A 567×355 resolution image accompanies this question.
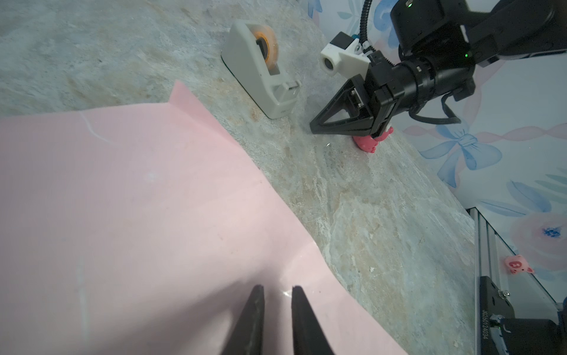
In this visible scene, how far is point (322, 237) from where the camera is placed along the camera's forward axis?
0.228 m

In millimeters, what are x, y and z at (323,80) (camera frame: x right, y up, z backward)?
(89, 191, -404)

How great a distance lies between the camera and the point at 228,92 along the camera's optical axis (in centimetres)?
25.7

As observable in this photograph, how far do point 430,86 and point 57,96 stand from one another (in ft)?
1.239

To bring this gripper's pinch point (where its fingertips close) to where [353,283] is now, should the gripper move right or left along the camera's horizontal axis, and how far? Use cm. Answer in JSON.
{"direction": "right", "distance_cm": 8.3}

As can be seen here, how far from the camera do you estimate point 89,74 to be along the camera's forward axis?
180mm

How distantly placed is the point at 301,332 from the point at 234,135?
0.199 metres

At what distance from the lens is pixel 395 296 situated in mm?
245

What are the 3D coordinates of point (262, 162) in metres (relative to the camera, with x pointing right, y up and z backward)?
(-0.021, 0.020, -0.233)

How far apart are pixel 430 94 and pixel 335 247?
0.216 meters

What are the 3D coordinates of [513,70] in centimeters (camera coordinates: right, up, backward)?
(45.8, 20.2, -38.8)

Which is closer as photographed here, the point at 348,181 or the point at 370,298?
the point at 370,298

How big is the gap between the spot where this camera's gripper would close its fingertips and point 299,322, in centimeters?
2.6

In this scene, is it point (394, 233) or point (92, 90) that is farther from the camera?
point (394, 233)

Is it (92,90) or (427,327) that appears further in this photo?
(427,327)

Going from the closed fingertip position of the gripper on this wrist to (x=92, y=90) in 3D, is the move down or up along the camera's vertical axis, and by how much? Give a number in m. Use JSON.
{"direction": "up", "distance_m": 0.125}

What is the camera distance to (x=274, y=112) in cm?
26.6

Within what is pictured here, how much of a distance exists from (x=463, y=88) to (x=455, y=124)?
0.282 meters

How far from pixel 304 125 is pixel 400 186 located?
217 mm

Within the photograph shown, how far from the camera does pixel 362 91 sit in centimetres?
26.5

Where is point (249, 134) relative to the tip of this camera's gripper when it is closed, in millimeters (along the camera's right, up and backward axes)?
(-36, 102, -147)

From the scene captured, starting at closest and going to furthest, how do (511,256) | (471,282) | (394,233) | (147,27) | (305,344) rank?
(305,344)
(147,27)
(394,233)
(471,282)
(511,256)

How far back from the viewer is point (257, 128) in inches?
9.99

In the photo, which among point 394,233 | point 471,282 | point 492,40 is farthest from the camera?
point 471,282

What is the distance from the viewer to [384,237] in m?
0.283

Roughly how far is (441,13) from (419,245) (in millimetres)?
294

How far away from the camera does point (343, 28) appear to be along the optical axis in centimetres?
54.6
